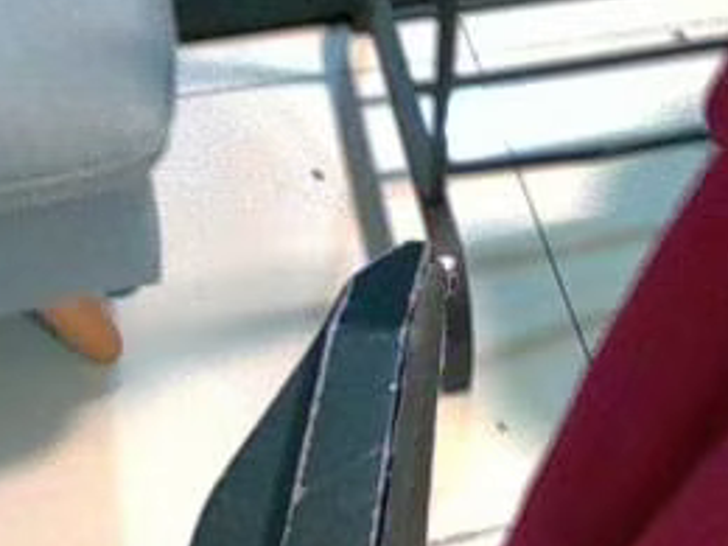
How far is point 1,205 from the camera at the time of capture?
76.4cm

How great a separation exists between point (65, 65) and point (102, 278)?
19.2 cm

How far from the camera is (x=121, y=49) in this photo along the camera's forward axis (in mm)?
792

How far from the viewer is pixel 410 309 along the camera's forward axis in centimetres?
9.6

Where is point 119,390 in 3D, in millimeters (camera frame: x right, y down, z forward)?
(-209, 99, 1043)

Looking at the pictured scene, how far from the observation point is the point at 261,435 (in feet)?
0.284

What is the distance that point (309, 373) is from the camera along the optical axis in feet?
0.294

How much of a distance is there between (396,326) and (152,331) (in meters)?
1.003

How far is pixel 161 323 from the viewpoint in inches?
42.65

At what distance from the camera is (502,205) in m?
1.146

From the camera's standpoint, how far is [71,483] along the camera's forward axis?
3.258 ft

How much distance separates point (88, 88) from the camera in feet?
2.511

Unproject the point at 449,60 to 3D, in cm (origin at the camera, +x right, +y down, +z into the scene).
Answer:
(6.4, -16.1, 84.4)

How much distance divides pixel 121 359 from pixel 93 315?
7.0cm

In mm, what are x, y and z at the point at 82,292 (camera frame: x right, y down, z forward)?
(-213, 12, 916)
